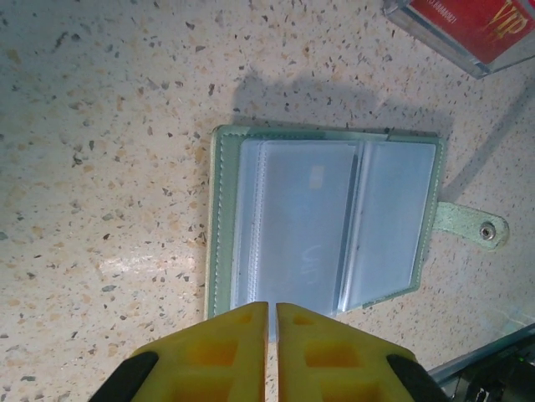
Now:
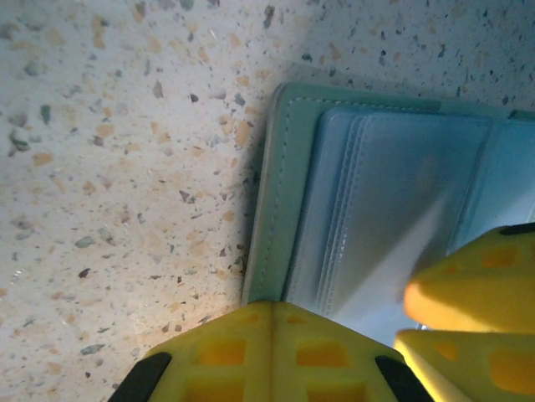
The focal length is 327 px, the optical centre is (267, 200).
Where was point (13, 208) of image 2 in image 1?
[71, 195]
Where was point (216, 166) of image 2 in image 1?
[184, 173]
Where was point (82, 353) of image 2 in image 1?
[102, 290]
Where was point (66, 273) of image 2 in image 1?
[96, 235]
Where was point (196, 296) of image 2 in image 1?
[174, 258]
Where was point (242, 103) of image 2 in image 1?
[198, 137]
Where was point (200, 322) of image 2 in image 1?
[177, 278]
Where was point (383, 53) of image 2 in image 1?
[287, 104]
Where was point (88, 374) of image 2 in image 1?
[105, 306]
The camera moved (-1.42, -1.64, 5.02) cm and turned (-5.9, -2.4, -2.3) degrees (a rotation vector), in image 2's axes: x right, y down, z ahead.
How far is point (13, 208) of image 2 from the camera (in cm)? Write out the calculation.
Match in image 1: (71, 195)
Lens distortion: small
With the camera's turn undone = (71, 195) rotated by (5.9, 2.4, 2.3) degrees = (89, 154)
Parallax in x = 89 - 13 = 76 px
Pixels from centre = 89 - 267 = -178 px
Depth = (focal length × move right - pixels from centre × move ahead) / parallax = (327 × (-1.42) - (-178) × 5.02) / 76 = (-464.34 - (-893.56)) / 76 = 429.22 / 76 = 5.6 cm
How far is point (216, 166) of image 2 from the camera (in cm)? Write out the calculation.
Match in image 1: (184, 173)
Lens distortion: small
With the camera's turn undone = (184, 173) rotated by (5.9, 2.4, 2.3) degrees = (199, 136)
Parallax in y = 136 - 166 = -30 px
Pixels from centre = 136 - 200 = -64 px
Depth = (focal length × move down - pixels from centre × move ahead) / parallax = (327 × (-1.64) - (-64) × 5.02) / (-30) = (-536.28 - (-321.28)) / (-30) = -215 / (-30) = 7.2 cm
